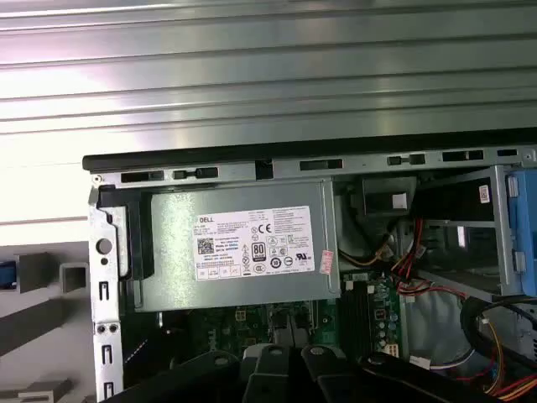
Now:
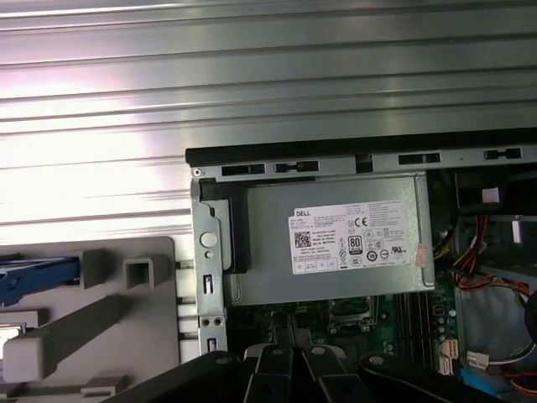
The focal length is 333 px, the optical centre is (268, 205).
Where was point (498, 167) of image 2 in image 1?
[405, 173]
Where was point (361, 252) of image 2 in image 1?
[264, 259]
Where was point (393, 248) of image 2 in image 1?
[297, 255]
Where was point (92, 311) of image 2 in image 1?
[25, 316]
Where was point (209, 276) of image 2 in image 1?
[105, 283]
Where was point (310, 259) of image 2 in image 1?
[212, 266]
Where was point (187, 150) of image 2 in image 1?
[84, 157]
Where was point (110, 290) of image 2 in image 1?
[53, 294]
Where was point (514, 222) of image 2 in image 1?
[459, 226]
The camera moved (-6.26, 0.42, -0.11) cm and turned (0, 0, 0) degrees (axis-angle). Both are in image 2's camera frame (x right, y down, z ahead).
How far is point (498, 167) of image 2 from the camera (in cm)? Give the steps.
In image 1: (405, 173)
Lens distortion: small
With the camera's turn undone = (405, 173) rotated by (0, 0, 0) degrees = (405, 173)
Disparity in x = 405 - 498 = -93 px
Pixels from centre = 405 - 268 = 137 px
Depth = (focal length * move right - pixels from centre * move ahead) / disparity = (333 * (-6.26) - 137 * (-0.11)) / (-93) = (-2084.58 - (-15.07)) / (-93) = -2069.51 / (-93) = 22.3 cm
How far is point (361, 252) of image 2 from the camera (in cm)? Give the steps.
In image 1: (264, 259)
Lens distortion: small
With the camera's turn undone = (264, 259) rotated by (0, 0, 0) degrees = (264, 259)
Disparity in x = 264 - 361 = -97 px
Pixels from centre = 264 - 268 = -4 px
Depth = (focal length * move right - pixels from centre * move ahead) / disparity = (333 * (-6.26) - (-4) * (-0.11)) / (-97) = (-2084.58 - 0.44) / (-97) = -2085.02 / (-97) = 21.5 cm
